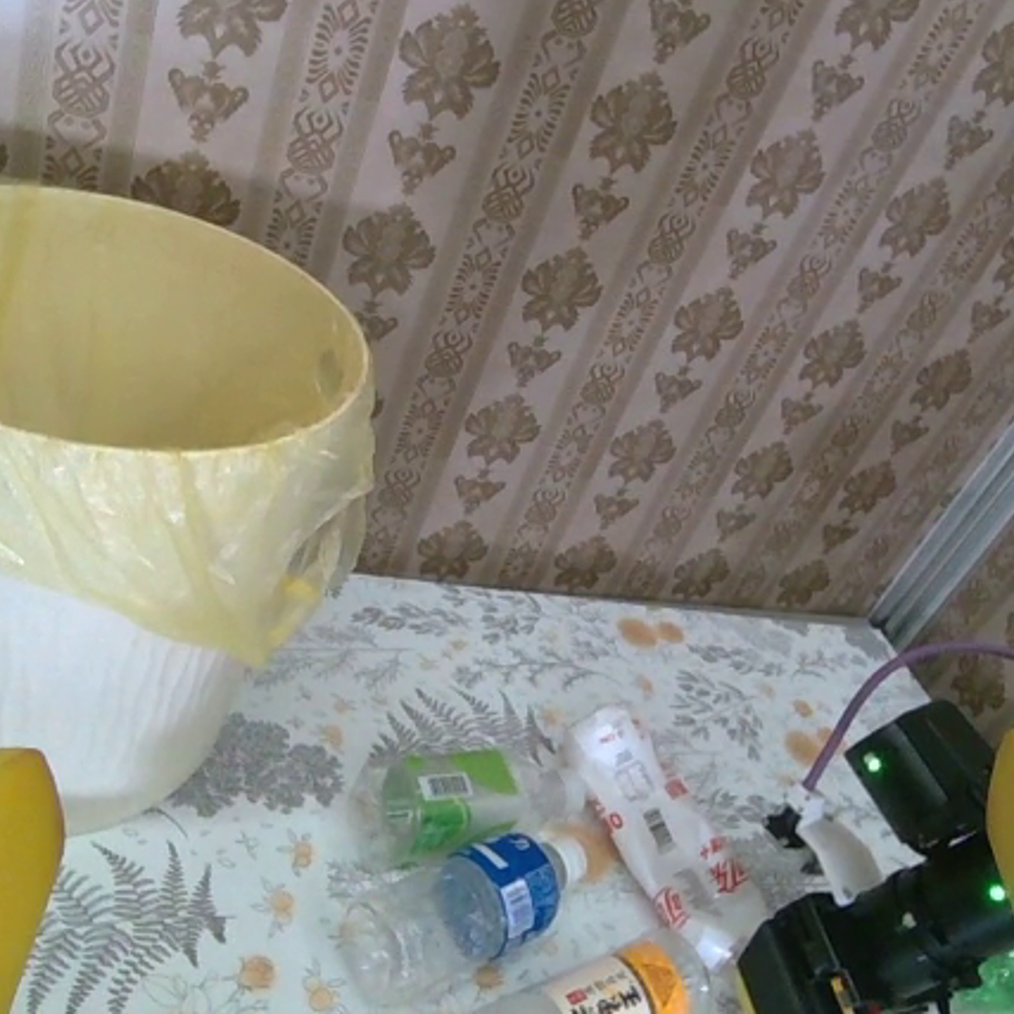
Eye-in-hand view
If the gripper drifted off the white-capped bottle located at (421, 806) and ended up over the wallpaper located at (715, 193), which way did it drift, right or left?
right
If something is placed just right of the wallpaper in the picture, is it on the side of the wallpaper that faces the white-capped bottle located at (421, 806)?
no
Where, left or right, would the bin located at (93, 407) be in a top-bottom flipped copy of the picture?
left
